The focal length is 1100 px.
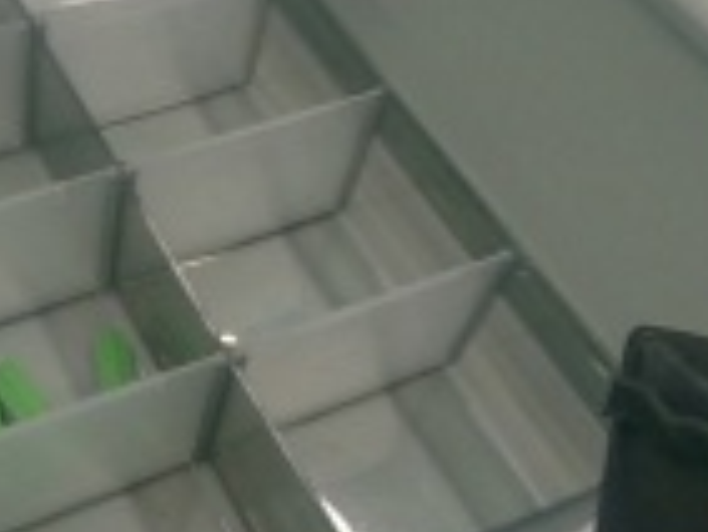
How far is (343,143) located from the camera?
25.6 centimetres

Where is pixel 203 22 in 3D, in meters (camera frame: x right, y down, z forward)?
(-0.038, -0.060, 0.272)

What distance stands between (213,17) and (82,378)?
0.319 ft

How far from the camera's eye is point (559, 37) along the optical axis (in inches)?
13.19

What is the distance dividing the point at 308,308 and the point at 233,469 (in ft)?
0.18

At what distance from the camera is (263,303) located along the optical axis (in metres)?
0.26

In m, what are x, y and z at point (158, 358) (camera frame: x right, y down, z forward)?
(-0.043, 0.020, 0.237)

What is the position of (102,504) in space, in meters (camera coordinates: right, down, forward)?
(-0.051, 0.049, 0.218)

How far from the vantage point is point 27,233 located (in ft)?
0.71

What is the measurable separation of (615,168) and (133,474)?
15.8 cm

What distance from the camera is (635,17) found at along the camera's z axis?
34.8 centimetres

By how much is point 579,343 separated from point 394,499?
0.05 metres

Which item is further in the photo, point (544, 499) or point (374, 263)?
point (374, 263)

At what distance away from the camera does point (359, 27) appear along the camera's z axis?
303 millimetres

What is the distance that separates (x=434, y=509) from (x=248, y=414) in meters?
0.06

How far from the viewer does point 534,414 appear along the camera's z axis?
10.10 inches

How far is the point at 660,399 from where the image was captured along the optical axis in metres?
0.09

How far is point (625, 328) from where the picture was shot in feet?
0.89

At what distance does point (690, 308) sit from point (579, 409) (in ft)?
0.14
